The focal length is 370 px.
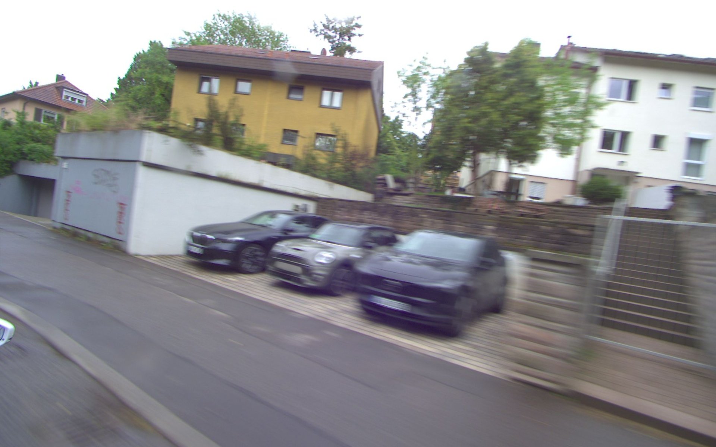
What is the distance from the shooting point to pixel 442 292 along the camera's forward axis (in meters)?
5.17

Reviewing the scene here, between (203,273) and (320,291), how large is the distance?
2.56m

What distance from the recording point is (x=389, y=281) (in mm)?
5376

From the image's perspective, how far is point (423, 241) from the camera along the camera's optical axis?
7575mm

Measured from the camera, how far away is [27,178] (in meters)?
19.7

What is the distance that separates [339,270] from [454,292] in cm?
267

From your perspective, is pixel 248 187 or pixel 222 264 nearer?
pixel 222 264

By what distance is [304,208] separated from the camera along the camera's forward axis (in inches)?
526

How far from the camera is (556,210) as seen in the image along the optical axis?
13.0 m

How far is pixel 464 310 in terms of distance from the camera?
18.0 feet

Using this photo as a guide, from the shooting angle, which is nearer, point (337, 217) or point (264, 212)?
point (264, 212)

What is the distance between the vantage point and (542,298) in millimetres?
3869

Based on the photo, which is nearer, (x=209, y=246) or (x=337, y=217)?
(x=209, y=246)

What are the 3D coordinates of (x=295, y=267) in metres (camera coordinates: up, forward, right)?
(-0.63, 7.05, -1.22)

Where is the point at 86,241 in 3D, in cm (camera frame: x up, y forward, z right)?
(-22, 1011, -751)

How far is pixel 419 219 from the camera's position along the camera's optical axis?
11426mm

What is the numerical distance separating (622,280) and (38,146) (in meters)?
25.7

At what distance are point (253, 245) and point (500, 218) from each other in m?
6.53

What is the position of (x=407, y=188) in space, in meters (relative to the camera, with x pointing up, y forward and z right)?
(2.26, 19.12, 2.50)

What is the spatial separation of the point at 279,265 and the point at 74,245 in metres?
6.32

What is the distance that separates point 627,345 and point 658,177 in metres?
20.5

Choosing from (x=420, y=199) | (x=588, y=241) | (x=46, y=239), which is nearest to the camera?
(x=588, y=241)

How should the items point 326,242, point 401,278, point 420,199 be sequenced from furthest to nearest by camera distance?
1. point 420,199
2. point 326,242
3. point 401,278
